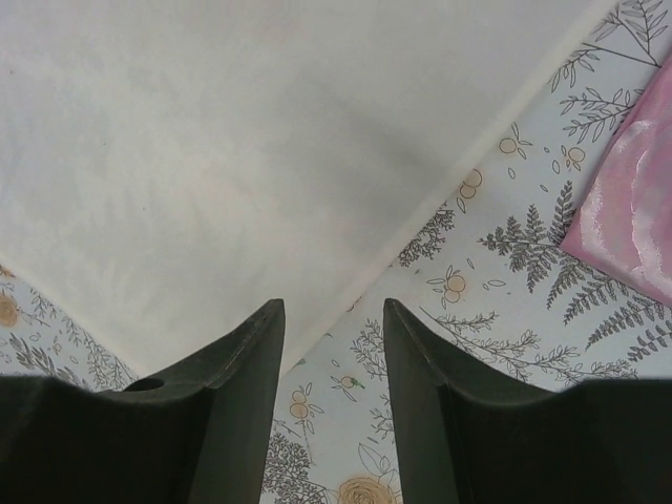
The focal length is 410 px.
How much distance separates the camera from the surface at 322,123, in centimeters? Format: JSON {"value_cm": 23.8}
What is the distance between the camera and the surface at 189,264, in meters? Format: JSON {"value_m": 0.278}
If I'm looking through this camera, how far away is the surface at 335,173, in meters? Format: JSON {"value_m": 0.242}
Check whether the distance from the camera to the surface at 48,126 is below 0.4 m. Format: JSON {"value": true}
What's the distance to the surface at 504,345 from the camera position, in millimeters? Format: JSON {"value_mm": 236}
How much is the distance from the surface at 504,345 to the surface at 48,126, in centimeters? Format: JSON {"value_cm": 33.4}
